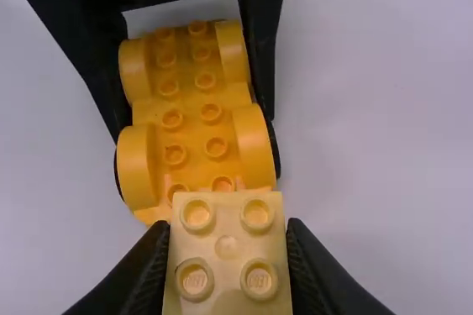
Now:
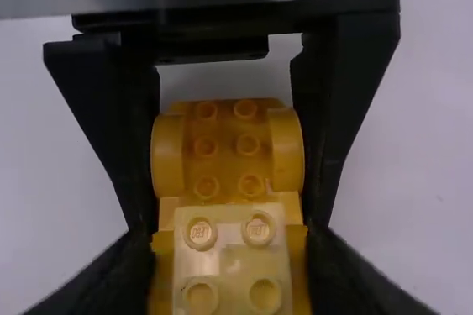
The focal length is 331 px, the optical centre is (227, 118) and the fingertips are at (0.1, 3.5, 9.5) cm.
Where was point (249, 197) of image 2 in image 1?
[205, 90]
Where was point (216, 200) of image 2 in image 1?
[177, 96]
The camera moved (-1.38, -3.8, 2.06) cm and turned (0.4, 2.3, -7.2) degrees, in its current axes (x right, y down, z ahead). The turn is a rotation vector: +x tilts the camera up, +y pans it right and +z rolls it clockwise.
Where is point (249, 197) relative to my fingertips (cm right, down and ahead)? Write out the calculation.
Same point in image 1: (205, 90)
Lens distortion: small
Without the rotation = (205, 90) rotated by (-0.4, -2.3, 7.2) degrees = (195, 89)
Shift in y = 89 - 197 = -108 px
Pixels from centre = 89 - 118 = -29 px
Depth = (focal length · move down - pixels from centre · move ahead) / shift = (331 · (-3.8) - (-29) · 2.06) / (-108) = (-1257.8 - (-59.74)) / (-108) = -1198.06 / (-108) = 11.1 cm
Right of the camera = (x - centre x) · depth / focal length = (249 - 227) · 11.1 / 331 = 0.7 cm
Down from the camera = (y - centre y) · depth / focal length = (197 - 118) · 11.1 / 331 = 2.6 cm
Offset = (right, down, depth) - fingertips = (0.7, 2.6, 11.1) - (0.1, 3.5, 9.5) = (0.6, -0.9, 1.6) cm
Would the fingertips close on that exact spot? no
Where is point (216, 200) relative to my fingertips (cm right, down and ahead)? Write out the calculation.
Same point in image 1: (177, 96)
Lens distortion: small
Without the rotation = (177, 96) rotated by (-0.4, -2.3, 7.2) degrees = (166, 91)
Shift in y = 91 - 200 = -109 px
Pixels from centre = 91 - 118 = -27 px
Depth = (focal length · move down - pixels from centre · move ahead) / shift = (331 · (-3.8) - (-27) · 2.06) / (-109) = (-1257.8 - (-55.62)) / (-109) = -1202.18 / (-109) = 11.0 cm
Right of the camera = (x - centre x) · depth / focal length = (216 - 227) · 11.0 / 331 = -0.4 cm
Down from the camera = (y - centre y) · depth / focal length = (200 - 118) · 11.0 / 331 = 2.7 cm
Offset = (right, down, depth) - fingertips = (-0.4, 2.7, 11.0) - (0.1, 3.5, 9.5) = (-0.5, -0.8, 1.5) cm
Would the fingertips close on that exact spot? no
